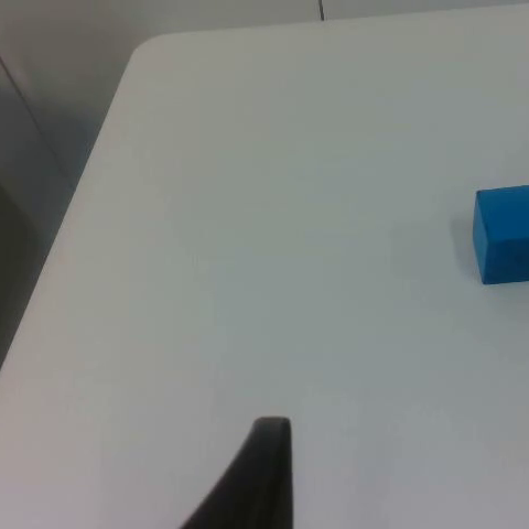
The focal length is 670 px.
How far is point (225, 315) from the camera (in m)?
0.505
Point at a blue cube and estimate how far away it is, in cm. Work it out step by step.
Location: (517, 234)
Endpoints: (512, 186), (522, 282)
Apparent size = sqrt((522 - 512)^2 + (282 - 186)^2) = 97 px
Physical size ≈ 6.9 cm
Depth = focal length * physical size / apparent size = 670 * 6.9 / 97 = 47.7 cm
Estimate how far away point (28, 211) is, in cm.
101.1
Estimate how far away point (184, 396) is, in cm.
46.4
